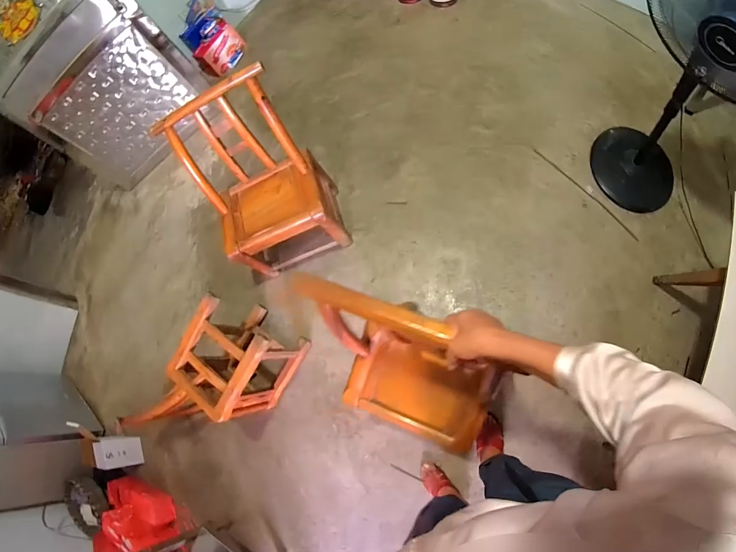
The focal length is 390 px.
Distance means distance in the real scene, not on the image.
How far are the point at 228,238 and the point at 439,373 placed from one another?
826 millimetres

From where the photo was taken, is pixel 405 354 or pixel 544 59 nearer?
pixel 405 354

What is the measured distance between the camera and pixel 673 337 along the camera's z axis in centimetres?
107.2

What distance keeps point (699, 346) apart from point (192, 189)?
8.018 feet

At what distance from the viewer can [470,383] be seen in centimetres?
88.6

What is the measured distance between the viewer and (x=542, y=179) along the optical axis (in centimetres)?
134.1

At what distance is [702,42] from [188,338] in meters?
1.63

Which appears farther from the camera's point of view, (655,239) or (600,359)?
(655,239)

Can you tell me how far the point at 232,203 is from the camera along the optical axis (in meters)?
1.31

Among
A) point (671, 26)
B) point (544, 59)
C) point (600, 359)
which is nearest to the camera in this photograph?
point (600, 359)

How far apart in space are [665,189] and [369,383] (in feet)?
4.50

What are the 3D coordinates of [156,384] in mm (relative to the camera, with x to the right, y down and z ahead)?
(-1007, 513, 1568)

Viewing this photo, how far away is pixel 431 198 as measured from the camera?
1.40 m

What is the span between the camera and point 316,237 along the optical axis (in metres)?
1.54

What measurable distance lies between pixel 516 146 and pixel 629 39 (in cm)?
96.3

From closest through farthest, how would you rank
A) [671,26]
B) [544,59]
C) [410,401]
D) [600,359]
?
1. [600,359]
2. [671,26]
3. [410,401]
4. [544,59]

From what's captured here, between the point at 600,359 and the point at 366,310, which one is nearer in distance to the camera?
the point at 600,359

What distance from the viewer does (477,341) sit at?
1.679 ft

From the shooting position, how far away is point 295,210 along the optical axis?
1.22m

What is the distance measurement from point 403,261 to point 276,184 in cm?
53.0

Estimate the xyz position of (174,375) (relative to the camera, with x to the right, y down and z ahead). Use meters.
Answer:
(-0.670, 0.341, 1.171)

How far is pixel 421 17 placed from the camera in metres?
1.59

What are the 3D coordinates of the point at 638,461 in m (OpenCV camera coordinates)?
(0.192, 0.138, 0.203)
